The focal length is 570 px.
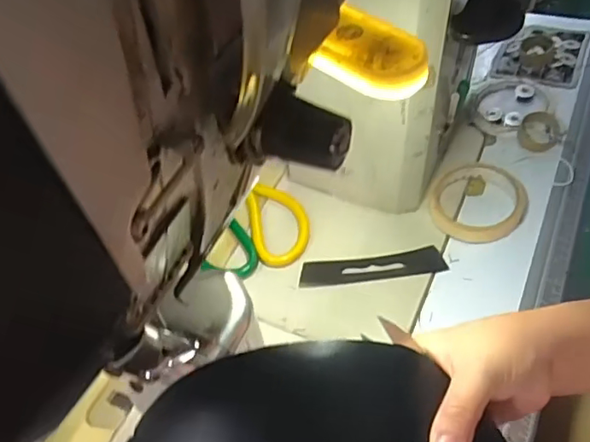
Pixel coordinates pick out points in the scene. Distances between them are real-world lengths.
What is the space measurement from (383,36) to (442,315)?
283 millimetres

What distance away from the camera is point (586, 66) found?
0.625 meters

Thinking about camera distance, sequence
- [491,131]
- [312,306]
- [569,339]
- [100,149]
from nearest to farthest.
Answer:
[100,149] < [569,339] < [312,306] < [491,131]

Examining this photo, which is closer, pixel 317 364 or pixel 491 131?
pixel 317 364

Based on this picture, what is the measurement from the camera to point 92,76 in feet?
0.418

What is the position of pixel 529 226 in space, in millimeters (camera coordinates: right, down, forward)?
(219, 4, 506)

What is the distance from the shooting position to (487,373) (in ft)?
0.890

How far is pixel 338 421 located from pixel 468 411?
0.063 meters

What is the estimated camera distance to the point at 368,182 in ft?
1.698

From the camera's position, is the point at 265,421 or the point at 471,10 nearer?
the point at 265,421

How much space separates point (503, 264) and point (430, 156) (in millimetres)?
118

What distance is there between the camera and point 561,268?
1.606 ft

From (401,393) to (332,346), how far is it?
0.147 ft

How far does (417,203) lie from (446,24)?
0.187 meters

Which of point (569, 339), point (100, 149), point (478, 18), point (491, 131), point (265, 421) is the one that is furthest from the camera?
point (491, 131)

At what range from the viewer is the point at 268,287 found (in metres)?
0.493

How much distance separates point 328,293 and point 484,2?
25.7 cm

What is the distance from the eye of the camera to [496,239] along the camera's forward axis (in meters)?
0.502

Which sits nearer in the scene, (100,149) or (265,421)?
(100,149)

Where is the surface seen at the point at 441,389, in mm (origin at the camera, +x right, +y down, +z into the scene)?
(76, 88, 282)

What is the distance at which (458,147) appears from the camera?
1.949 feet

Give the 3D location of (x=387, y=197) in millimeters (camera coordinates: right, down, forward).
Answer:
(87, -22, 526)

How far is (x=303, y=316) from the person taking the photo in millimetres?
479
